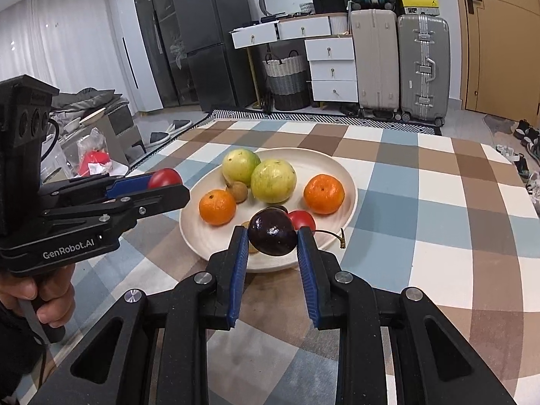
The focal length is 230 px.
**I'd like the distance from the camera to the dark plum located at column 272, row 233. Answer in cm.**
Estimated at 12.2 cm.

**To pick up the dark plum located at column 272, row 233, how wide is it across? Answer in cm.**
2.5 cm wide.

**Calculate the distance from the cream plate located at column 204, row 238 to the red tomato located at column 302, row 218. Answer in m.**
Roughly 0.121 m in a straight line.

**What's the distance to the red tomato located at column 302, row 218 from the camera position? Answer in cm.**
Somewhere near 22.5 cm.

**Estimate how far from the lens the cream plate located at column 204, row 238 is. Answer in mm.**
263 mm from the camera.

